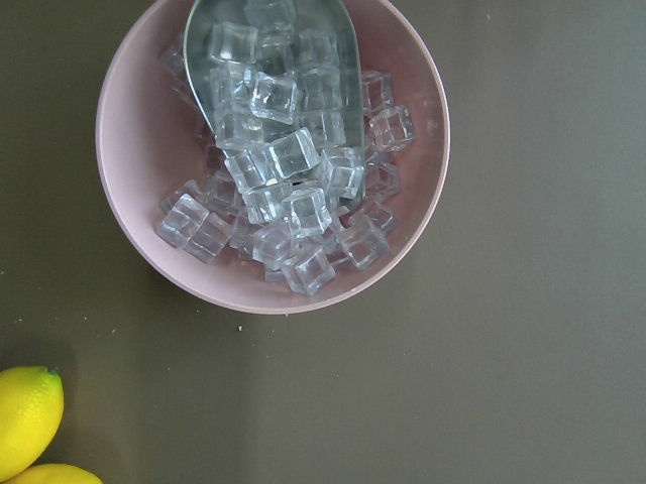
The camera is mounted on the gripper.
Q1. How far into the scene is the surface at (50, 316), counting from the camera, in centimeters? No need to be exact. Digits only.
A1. 37

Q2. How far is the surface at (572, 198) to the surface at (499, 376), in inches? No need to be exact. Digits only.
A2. 6

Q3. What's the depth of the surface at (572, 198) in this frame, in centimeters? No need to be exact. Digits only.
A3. 36

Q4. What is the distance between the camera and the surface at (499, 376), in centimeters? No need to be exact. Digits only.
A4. 37

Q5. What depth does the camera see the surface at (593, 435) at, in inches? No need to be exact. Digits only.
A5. 14

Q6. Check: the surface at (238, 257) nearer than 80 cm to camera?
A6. Yep

